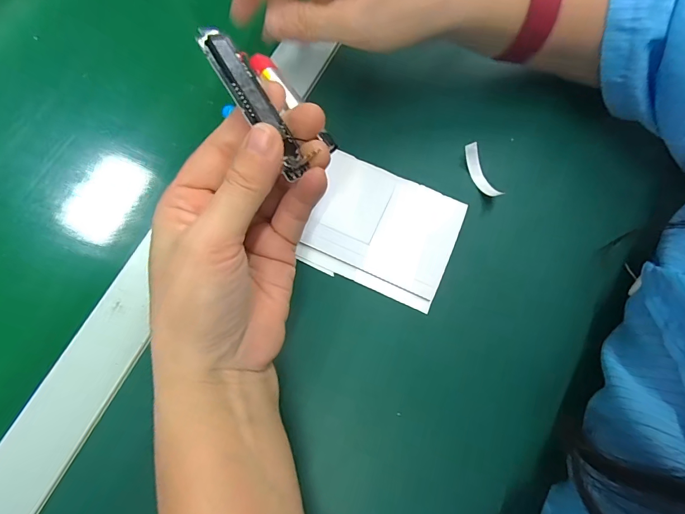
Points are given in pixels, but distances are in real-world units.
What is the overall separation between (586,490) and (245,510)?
13.9cm

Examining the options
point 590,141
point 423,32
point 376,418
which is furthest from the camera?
point 590,141

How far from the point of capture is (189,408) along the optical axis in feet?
0.50

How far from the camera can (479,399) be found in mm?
255

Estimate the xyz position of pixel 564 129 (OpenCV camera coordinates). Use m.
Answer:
(0.157, -0.090, 0.269)

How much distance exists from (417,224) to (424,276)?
0.119 ft

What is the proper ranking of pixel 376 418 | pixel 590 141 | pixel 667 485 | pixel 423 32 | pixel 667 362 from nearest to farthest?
pixel 667 485 → pixel 667 362 → pixel 423 32 → pixel 376 418 → pixel 590 141

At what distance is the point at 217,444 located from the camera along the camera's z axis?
15.3cm

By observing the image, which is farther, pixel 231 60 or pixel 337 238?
pixel 337 238

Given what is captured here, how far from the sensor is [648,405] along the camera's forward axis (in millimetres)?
167

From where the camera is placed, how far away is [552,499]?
18.8cm

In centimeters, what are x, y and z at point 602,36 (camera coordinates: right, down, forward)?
(15.5, -13.1, 22.6)

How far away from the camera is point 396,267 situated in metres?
0.24

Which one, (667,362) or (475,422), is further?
(475,422)

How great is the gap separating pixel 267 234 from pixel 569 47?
221 millimetres

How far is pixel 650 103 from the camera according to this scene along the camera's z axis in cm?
23.7

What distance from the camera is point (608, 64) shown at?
0.23 meters

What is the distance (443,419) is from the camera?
9.73 inches

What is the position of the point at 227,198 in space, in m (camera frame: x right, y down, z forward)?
(-0.045, -0.023, 0.147)

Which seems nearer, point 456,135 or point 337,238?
point 337,238

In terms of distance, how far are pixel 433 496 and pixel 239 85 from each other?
0.787ft

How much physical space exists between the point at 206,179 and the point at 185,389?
91mm
